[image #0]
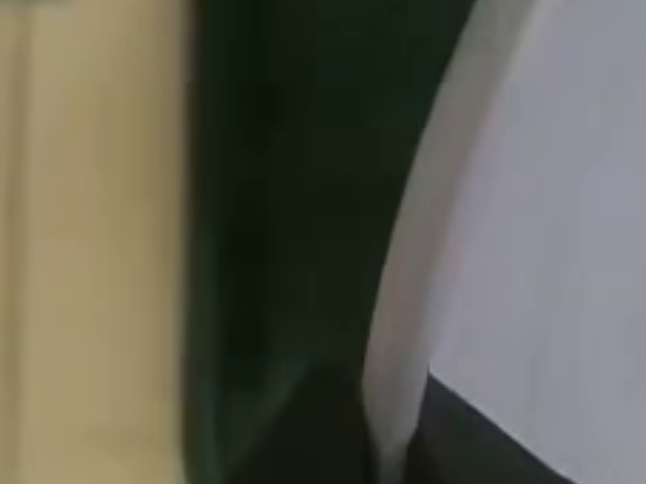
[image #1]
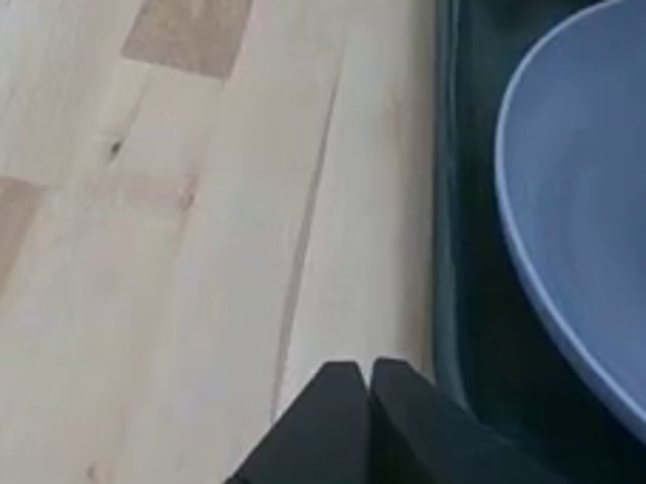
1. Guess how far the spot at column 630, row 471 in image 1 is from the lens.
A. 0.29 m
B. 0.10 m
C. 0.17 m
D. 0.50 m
A
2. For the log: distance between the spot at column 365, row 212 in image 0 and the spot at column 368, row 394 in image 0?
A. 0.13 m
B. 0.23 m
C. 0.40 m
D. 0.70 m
A
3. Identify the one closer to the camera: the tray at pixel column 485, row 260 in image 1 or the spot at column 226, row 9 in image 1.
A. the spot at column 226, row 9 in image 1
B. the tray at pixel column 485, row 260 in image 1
B
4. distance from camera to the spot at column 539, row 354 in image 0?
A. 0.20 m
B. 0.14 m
B
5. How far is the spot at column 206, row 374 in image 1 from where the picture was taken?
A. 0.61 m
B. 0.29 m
B
